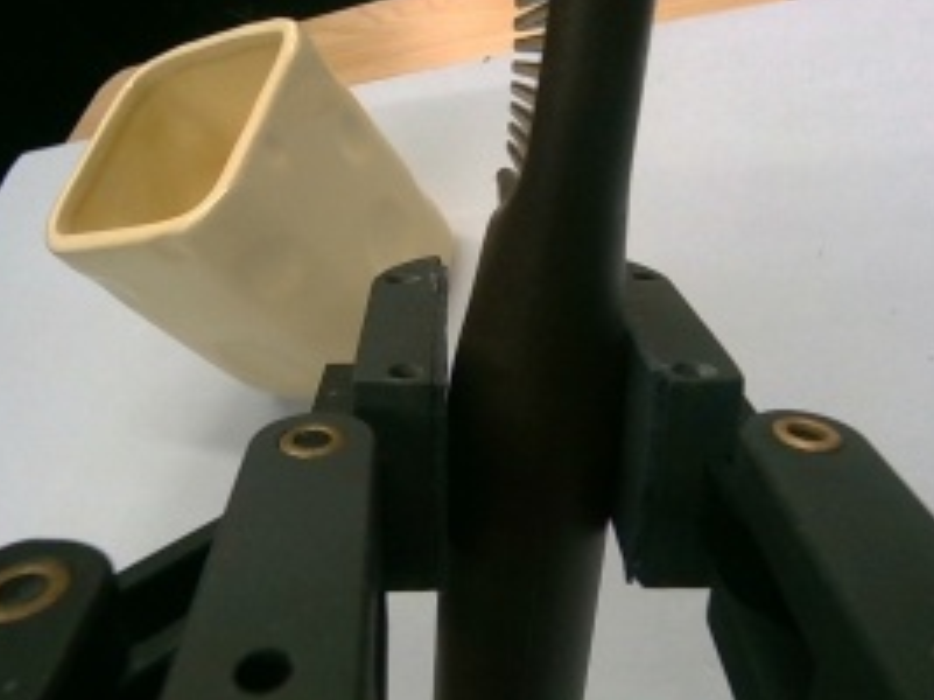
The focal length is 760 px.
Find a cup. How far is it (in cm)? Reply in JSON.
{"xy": [243, 204], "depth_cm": 20.4}
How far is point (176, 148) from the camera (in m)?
0.28
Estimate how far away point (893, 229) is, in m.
0.23
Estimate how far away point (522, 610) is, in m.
0.09
